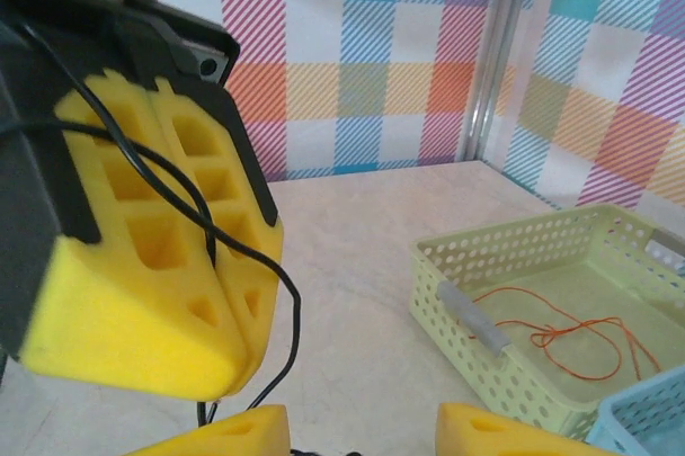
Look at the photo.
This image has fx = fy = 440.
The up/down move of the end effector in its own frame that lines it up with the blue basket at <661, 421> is 19.1 centimeters down.
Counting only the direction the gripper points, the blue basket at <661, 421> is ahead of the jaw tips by 18.5 centimeters.
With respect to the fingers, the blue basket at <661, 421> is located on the right.
